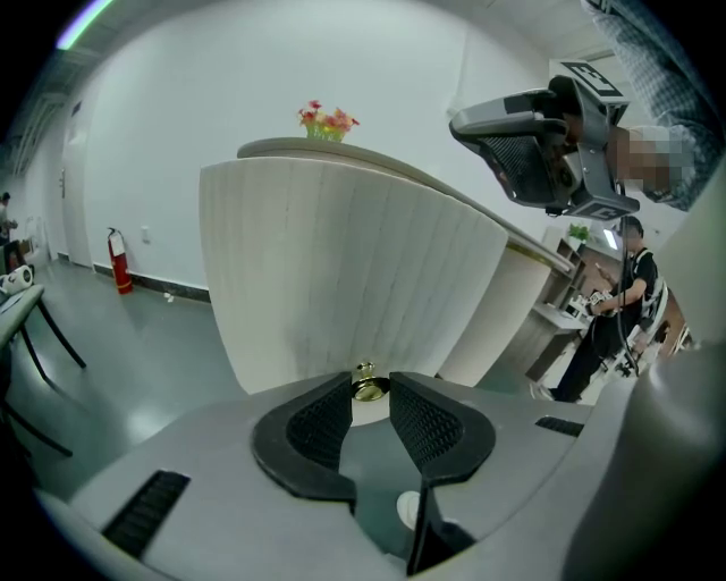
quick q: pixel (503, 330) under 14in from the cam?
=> No.
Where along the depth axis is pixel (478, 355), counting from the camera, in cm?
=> Looks like 64cm.
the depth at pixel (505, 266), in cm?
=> Depth: 51cm.
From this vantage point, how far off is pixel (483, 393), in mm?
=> Roughly 66mm from the viewpoint.
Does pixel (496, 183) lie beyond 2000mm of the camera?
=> No.
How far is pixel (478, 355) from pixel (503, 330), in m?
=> I get 0.15m.
